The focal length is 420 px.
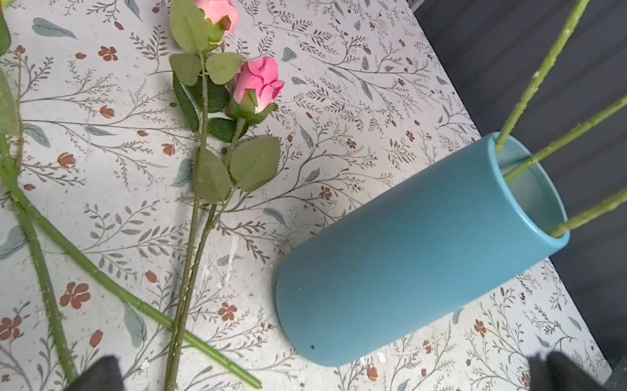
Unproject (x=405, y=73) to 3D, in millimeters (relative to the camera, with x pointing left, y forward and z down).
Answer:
(-156, 679, -194)

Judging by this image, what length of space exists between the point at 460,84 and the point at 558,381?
81.3 centimetres

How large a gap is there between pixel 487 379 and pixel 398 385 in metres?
0.13

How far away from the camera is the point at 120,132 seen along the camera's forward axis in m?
0.35

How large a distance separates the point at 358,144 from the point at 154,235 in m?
0.27

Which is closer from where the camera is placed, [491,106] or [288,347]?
[288,347]

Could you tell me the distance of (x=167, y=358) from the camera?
0.30 m

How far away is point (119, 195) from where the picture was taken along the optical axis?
0.33m

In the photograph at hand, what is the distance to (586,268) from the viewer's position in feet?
2.26

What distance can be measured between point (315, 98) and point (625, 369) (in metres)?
0.60

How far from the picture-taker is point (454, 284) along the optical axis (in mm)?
256

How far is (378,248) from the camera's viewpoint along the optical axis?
0.28 meters

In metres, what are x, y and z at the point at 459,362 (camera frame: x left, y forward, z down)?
(-0.155, 0.459, 0.160)

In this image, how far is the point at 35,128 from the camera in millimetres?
314

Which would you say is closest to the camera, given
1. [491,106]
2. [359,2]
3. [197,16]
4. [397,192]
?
[397,192]

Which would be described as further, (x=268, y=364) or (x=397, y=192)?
(x=268, y=364)

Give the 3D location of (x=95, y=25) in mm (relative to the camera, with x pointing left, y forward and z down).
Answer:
(200, 378, -148)

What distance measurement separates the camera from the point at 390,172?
535 millimetres

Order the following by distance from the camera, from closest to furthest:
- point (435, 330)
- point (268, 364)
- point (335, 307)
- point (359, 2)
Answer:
1. point (335, 307)
2. point (268, 364)
3. point (435, 330)
4. point (359, 2)

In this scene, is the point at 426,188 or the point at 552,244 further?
the point at 426,188

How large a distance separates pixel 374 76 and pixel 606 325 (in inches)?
20.56

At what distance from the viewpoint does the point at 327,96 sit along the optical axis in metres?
0.53

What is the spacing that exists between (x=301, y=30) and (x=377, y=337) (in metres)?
0.40
